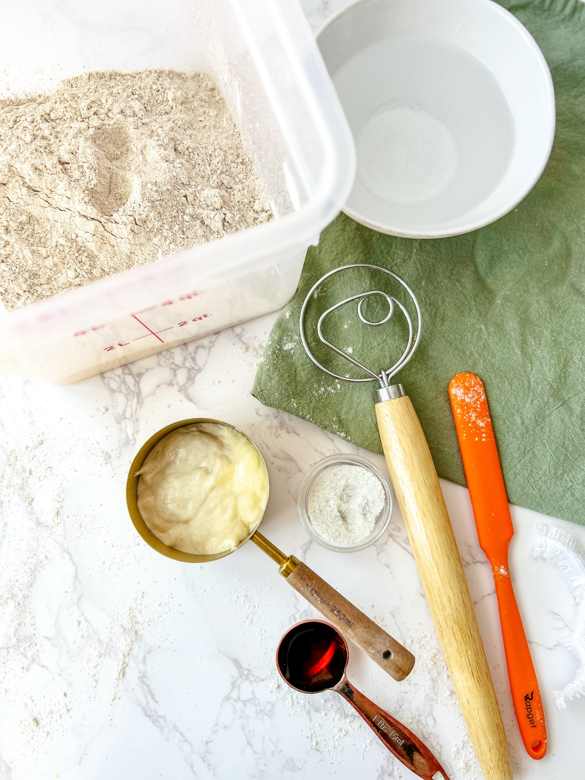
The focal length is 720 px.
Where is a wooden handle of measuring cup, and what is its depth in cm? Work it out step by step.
Position in the image: (349, 619)
Opposite edges: (285, 563), (409, 671)
Size in the image = sqrt((409 - 285)^2 + (671 - 563)^2) = 164 px
Actual size ≈ 9.4 cm
Depth = focal length * actual size / size in the image = 720 * 9.4 / 164 = 41.3 cm
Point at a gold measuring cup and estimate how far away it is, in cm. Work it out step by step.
Position in the image: (287, 568)
Opposite edges: (132, 462), (411, 666)
Size in the image = sqrt((411 - 132)^2 + (666 - 462)^2) = 346 px
Actual size ≈ 19.7 cm
Depth = focal length * actual size / size in the image = 720 * 19.7 / 346 = 41.0 cm
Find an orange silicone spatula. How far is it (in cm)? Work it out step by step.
Position in the image: (496, 547)
Opposite edges: (465, 375), (537, 756)
Size in the image = sqrt((537 - 465)^2 + (756 - 375)^2) = 388 px
Actual size ≈ 23.8 cm
Depth = focal length * actual size / size in the image = 720 * 23.8 / 388 = 44.2 cm
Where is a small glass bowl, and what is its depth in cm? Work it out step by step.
Position in the image: (380, 520)
Opposite edges: (318, 462), (373, 543)
Size in the image = sqrt((373 - 318)^2 + (543 - 462)^2) = 98 px
Actual size ≈ 6.0 cm
Depth = focal length * actual size / size in the image = 720 * 6.0 / 98 = 44.1 cm
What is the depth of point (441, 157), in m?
0.46
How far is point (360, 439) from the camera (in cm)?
44.9
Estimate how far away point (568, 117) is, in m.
0.46
